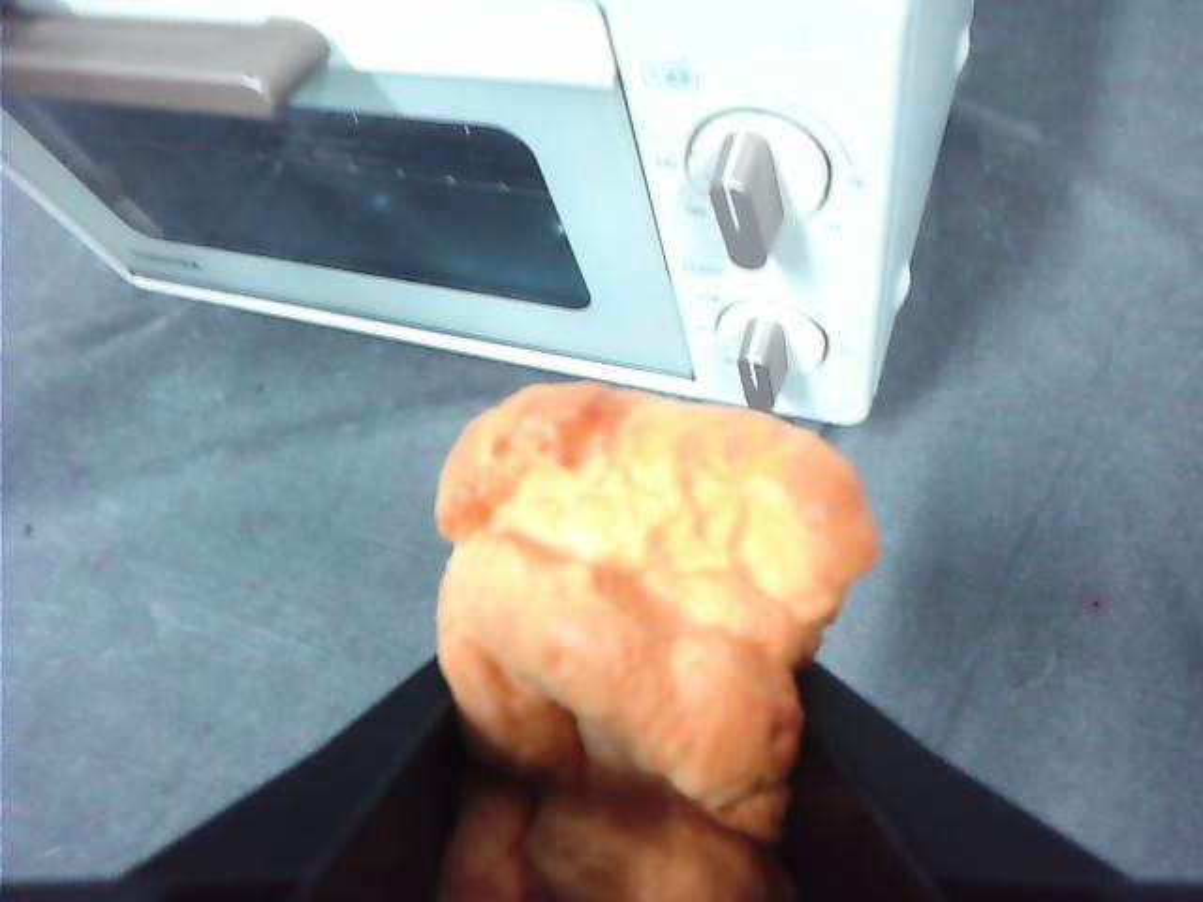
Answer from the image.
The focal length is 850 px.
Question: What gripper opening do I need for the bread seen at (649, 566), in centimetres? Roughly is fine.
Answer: The bread seen at (649, 566) measures 4 cm across.

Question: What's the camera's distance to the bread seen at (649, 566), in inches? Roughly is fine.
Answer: Relative to the camera, the bread seen at (649, 566) sits at a depth of 4 in.

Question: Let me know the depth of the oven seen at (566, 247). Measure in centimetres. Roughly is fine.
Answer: The oven seen at (566, 247) lies at roughly 28 cm from the camera.

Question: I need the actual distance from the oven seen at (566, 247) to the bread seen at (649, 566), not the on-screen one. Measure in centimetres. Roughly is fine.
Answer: The oven seen at (566, 247) and the bread seen at (649, 566) sit about 21 cm from each other.

